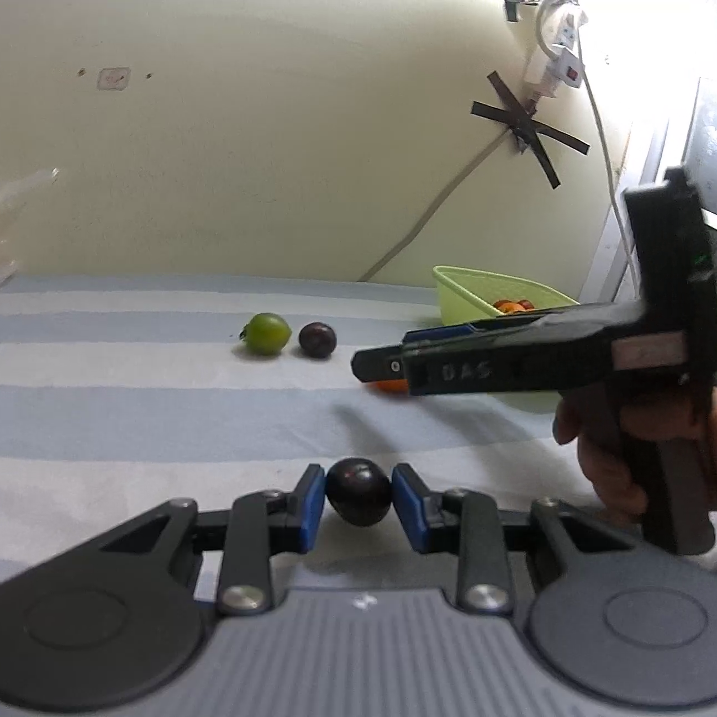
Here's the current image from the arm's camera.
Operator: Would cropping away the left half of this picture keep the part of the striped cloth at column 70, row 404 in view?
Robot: no
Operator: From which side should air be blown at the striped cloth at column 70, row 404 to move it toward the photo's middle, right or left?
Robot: left
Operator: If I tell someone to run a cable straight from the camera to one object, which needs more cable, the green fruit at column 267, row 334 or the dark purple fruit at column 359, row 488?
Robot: the green fruit
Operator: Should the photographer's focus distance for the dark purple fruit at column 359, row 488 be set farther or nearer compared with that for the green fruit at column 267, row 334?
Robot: nearer
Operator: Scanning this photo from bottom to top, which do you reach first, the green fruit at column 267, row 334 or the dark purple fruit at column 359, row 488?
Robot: the dark purple fruit
